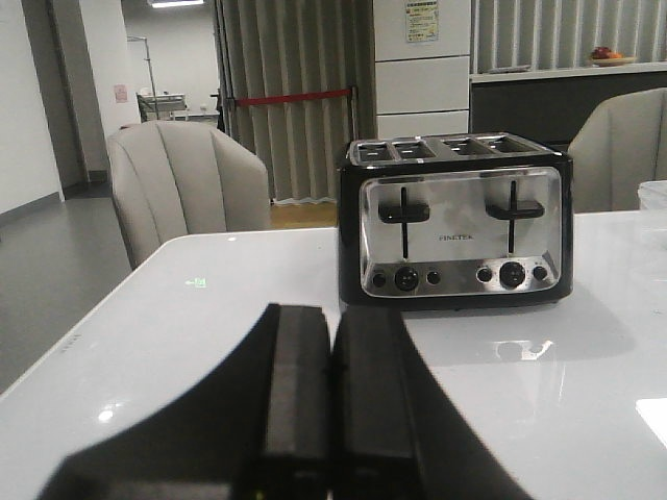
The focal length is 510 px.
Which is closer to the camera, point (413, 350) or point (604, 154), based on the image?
point (413, 350)

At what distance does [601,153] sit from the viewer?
1.597 meters

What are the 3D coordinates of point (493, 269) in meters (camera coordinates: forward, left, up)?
(0.561, -0.174, -0.047)

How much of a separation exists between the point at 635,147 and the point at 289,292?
1387 millimetres

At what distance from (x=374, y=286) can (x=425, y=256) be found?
0.215 ft

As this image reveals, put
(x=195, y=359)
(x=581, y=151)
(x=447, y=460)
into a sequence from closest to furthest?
(x=447, y=460), (x=195, y=359), (x=581, y=151)

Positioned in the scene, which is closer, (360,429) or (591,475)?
(360,429)

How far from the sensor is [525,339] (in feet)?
1.706

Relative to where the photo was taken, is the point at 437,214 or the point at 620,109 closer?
the point at 437,214

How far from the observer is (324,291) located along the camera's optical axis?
666 millimetres

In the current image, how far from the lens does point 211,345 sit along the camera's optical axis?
1.795ft

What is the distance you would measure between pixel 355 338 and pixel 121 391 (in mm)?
448

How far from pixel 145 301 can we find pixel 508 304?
0.450 meters

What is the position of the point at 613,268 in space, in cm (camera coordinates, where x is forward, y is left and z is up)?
(68.1, -36.8, -5.5)

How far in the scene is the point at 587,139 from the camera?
159.1 centimetres

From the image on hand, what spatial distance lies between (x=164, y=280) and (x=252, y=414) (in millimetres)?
706

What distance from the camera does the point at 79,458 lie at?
0.198 feet

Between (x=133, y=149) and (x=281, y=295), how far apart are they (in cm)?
100.5

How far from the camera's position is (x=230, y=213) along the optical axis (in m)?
1.631

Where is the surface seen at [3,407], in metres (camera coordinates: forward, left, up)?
(0.463, 0.298, -0.163)

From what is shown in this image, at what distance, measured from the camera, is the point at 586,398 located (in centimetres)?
42.2

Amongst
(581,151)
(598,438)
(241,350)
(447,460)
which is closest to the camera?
(447,460)

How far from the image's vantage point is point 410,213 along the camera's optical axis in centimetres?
53.7
